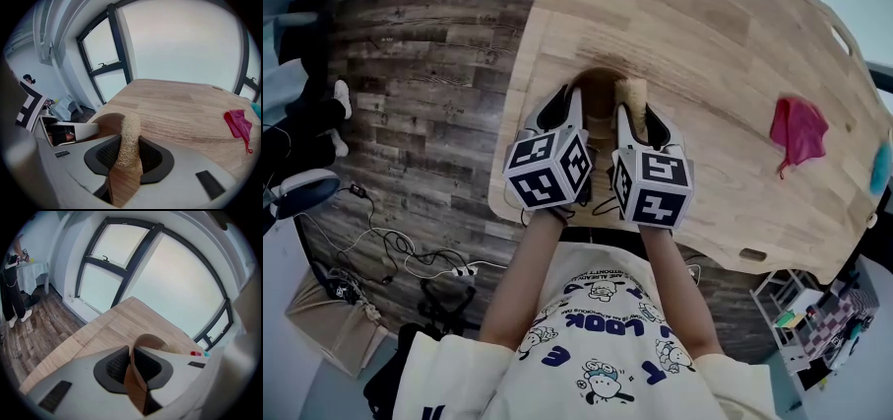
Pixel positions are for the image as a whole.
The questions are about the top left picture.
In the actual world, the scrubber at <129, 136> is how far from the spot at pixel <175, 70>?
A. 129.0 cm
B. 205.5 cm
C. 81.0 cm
C

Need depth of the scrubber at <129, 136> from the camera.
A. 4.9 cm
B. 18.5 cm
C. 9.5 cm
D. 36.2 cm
C

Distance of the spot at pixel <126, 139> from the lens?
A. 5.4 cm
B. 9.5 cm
B

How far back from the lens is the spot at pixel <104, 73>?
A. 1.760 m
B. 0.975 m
B

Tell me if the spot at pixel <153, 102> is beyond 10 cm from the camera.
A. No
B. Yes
B

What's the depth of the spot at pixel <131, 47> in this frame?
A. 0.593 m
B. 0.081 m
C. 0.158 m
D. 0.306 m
A

